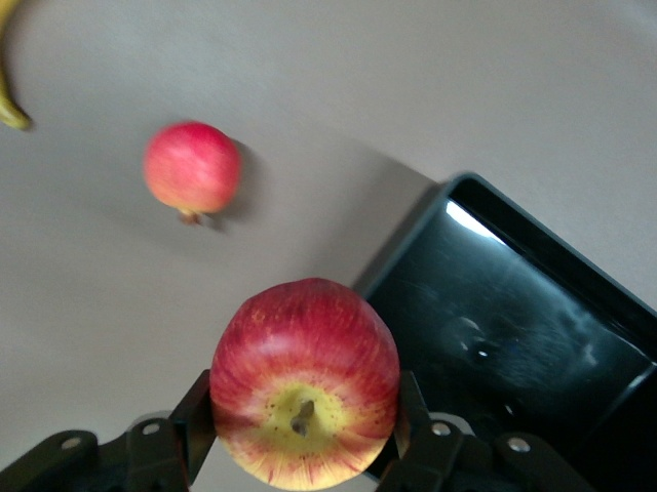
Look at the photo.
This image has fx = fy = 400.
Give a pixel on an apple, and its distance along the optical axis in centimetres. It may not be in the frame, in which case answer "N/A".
[305, 380], 13.0cm
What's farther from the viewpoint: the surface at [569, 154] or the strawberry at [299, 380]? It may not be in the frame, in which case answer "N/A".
N/A
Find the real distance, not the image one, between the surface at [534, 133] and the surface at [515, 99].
3.5cm
